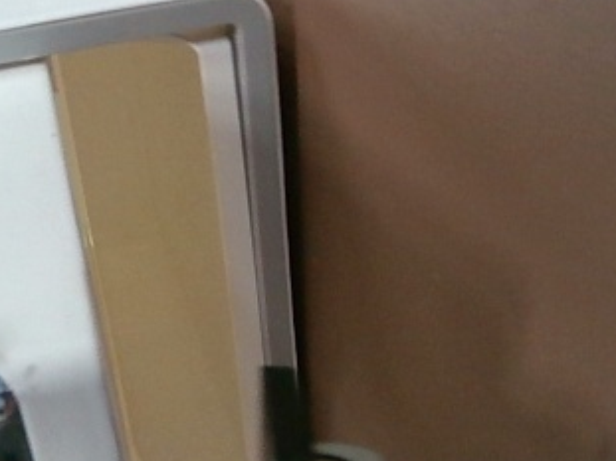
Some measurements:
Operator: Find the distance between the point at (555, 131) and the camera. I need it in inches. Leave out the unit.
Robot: 6
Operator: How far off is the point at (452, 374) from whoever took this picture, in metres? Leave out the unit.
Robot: 0.21
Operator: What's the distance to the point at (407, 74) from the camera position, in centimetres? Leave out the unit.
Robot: 20
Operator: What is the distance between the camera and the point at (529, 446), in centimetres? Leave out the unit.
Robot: 18
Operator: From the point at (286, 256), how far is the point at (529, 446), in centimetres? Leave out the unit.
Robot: 15
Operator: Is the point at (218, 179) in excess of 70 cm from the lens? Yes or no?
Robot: no
